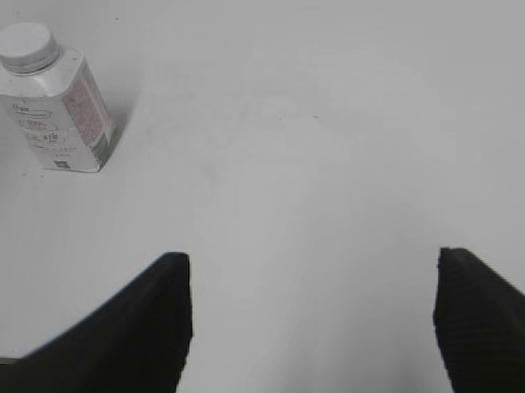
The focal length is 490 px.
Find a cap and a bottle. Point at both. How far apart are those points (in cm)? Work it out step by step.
Cap: pixel (26, 45), depth ≈ 35.2 cm
Bottle: pixel (46, 88), depth ≈ 36.2 cm
Gap in the image plane ≈ 2.9 cm
Depth gap = 36.2 - 35.2 = 1.0 cm
Total distance = √(gap in the image plane² + depth gap²) = √(2.9² + 1.0²) = 3.1 cm
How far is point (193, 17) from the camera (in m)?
0.574
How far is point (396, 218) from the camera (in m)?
0.413
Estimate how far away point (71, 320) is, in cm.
35.7
